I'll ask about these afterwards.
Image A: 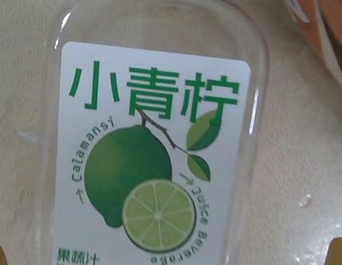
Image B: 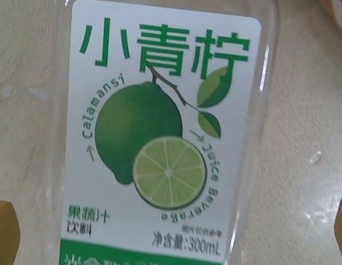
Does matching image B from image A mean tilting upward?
no
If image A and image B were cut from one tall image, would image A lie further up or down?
up
